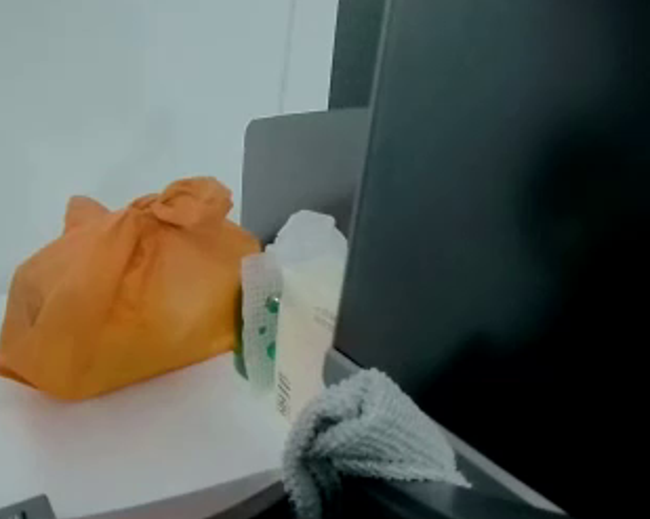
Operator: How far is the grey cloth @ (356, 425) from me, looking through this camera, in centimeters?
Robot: approximately 7.4 cm
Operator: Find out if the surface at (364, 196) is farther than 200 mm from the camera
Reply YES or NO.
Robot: NO
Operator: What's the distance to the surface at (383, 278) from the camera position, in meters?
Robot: approximately 0.097 m
